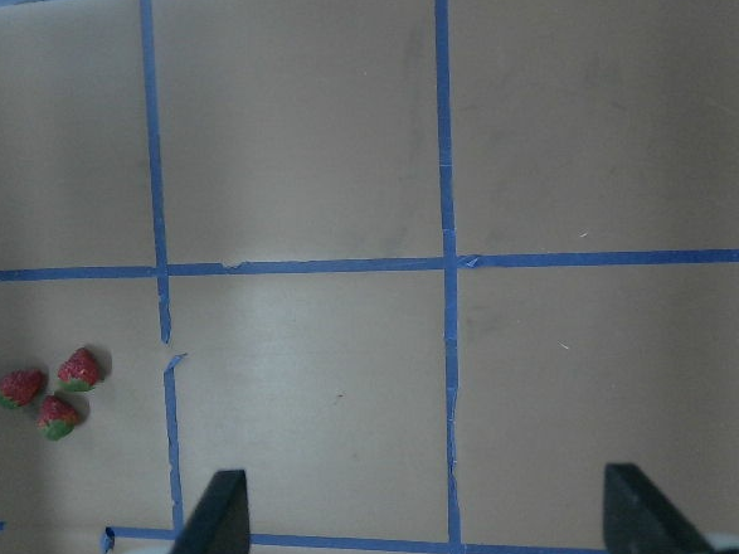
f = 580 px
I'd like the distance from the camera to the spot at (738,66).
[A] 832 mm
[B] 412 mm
B
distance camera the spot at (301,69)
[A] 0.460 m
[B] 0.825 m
A
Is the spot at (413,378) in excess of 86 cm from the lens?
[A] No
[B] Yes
A
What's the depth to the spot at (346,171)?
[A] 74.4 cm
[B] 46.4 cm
B
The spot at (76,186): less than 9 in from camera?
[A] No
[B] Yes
A
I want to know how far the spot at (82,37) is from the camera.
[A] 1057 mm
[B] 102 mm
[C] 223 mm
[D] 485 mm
D
